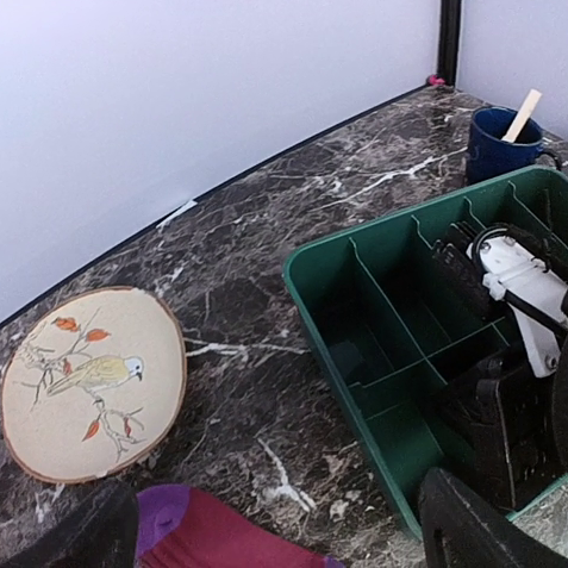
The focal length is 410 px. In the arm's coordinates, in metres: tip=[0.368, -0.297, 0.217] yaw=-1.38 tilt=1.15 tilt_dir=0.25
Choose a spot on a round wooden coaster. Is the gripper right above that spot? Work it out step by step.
Round wooden coaster: at (93, 392)
Where the gripper would land: (314, 552)
Offset right in the picture ≈ -0.190 m
Offset up in the picture ≈ 0.130 m
Picture right, in the arm's axes = (cos(yaw), sin(yaw)) = (cos(-1.38), sin(-1.38)) = (0.190, -0.982)
Picture up, in the arm's axes = (-sin(yaw), cos(yaw)) = (0.982, 0.190)
Move = offset right × picture right + offset up × picture up = -0.190 × (0.190, -0.982) + 0.130 × (0.982, 0.190) = (0.092, 0.211) m
Goal = tip + move = (0.368, -0.297) + (0.092, 0.211) = (0.460, -0.086) m
Distance to move = √(0.092² + 0.211²) = 0.230 m
Lined up (within 0.02 m)? 0.230 ≥ 0.02, so no
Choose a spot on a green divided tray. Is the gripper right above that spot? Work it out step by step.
Green divided tray: at (392, 335)
Where the gripper would land: (314, 552)
Offset right in the picture ≈ 0.069 m
Offset up in the picture ≈ 0.148 m
Picture right, in the arm's axes = (cos(yaw), sin(yaw)) = (cos(-1.38), sin(-1.38)) = (0.190, -0.982)
Picture up, in the arm's axes = (-sin(yaw), cos(yaw)) = (0.982, 0.190)
Move = offset right × picture right + offset up × picture up = 0.069 × (0.190, -0.982) + 0.148 × (0.982, 0.190) = (0.158, -0.040) m
Goal = tip + move = (0.368, -0.297) + (0.158, -0.040) = (0.526, -0.337) m
Distance to move = √(0.158² + (-0.040)²) = 0.163 m
Lined up (within 0.02 m)? 0.163 ≥ 0.02, so no
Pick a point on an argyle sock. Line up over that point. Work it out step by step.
Argyle sock: at (188, 529)
Where the gripper would land: (314, 552)
Offset right in the picture ≈ -0.090 m
Offset up in the picture ≈ 0.016 m
Picture right, in the arm's axes = (cos(yaw), sin(yaw)) = (cos(-1.38), sin(-1.38)) = (0.190, -0.982)
Picture up, in the arm's axes = (-sin(yaw), cos(yaw)) = (0.982, 0.190)
Move = offset right × picture right + offset up × picture up = -0.090 × (0.190, -0.982) + 0.016 × (0.982, 0.190) = (-0.001, 0.091) m
Goal = tip + move = (0.368, -0.297) + (-0.001, 0.091) = (0.367, -0.206) m
Distance to move = √((-0.001)² + 0.091²) = 0.091 m
Lined up to begin with (within 0.02 m)? 0.091 ≥ 0.02, so no
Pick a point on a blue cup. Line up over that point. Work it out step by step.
Blue cup: at (492, 156)
Where the gripper would land: (314, 552)
Offset right in the picture ≈ 0.231 m
Offset up in the picture ≈ 0.345 m
Picture right, in the arm's axes = (cos(yaw), sin(yaw)) = (cos(-1.38), sin(-1.38)) = (0.190, -0.982)
Picture up, in the arm's axes = (-sin(yaw), cos(yaw)) = (0.982, 0.190)
Move = offset right × picture right + offset up × picture up = 0.231 × (0.190, -0.982) + 0.345 × (0.982, 0.190) = (0.383, -0.161) m
Goal = tip + move = (0.368, -0.297) + (0.383, -0.161) = (0.751, -0.458) m
Distance to move = √(0.383² + (-0.161)²) = 0.415 m
Lined up to begin with (within 0.02 m)? 0.415 ≥ 0.02, so no
